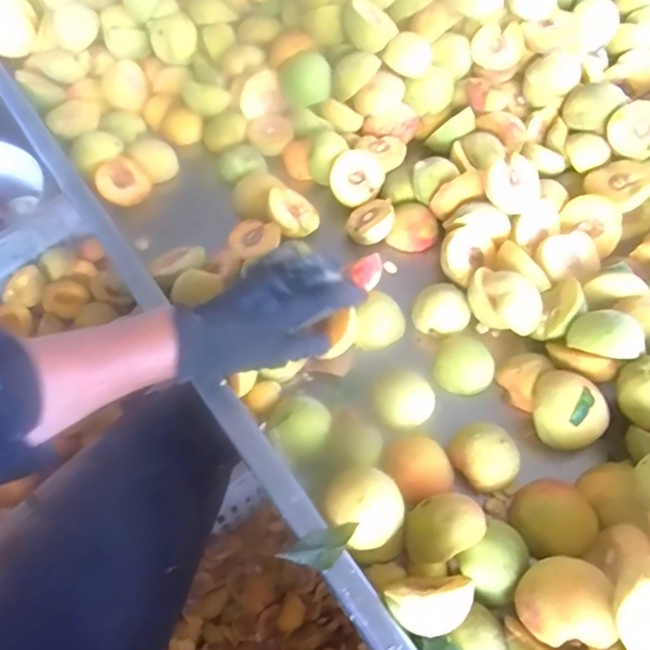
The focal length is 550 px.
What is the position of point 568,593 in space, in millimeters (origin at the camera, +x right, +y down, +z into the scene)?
(154, 170, 347)

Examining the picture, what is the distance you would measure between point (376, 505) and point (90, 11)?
711 mm

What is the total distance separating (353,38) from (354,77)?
4.6cm

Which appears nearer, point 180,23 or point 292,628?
point 292,628

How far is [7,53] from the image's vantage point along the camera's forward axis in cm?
73.7

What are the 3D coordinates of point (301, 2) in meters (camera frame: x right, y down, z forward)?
(-0.027, -0.372, 0.631)

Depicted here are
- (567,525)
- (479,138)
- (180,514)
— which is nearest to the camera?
(567,525)

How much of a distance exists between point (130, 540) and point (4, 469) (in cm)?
17.2

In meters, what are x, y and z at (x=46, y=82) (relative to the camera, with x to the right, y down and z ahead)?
(-0.355, -0.309, 0.698)

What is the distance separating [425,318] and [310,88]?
0.315 meters

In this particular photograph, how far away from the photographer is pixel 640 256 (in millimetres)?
546

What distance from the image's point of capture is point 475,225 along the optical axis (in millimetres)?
546

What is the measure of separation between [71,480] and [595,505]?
478mm

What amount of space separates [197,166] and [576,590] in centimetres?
59.9

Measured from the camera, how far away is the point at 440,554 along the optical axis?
1.222 feet

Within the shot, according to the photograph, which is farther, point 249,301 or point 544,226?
point 544,226

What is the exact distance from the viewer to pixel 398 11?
669 millimetres

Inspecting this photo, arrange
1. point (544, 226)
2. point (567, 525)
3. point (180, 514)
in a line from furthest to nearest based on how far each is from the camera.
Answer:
point (544, 226)
point (180, 514)
point (567, 525)

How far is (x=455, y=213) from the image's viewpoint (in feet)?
1.845

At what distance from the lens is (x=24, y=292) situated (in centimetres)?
78.6

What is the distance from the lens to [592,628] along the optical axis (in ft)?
1.096

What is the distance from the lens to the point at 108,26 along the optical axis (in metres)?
0.718
